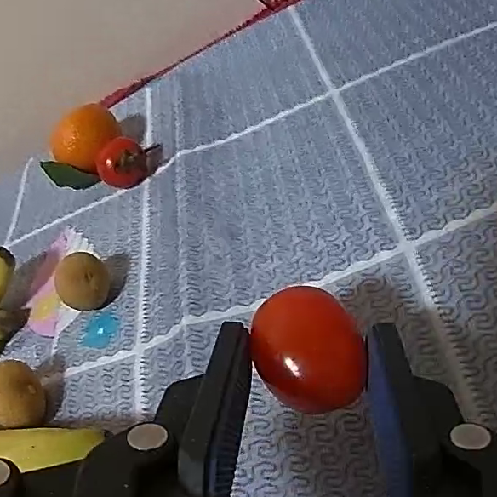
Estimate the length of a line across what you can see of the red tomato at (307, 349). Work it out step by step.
Actual size ≈ 3.1 cm
Opposite edges: (294, 286), (322, 414)
Apparent size = √((322 − 294)² + (414 − 286)²) = 131 px
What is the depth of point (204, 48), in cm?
35.3
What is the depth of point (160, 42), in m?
0.356
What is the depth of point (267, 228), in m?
0.205
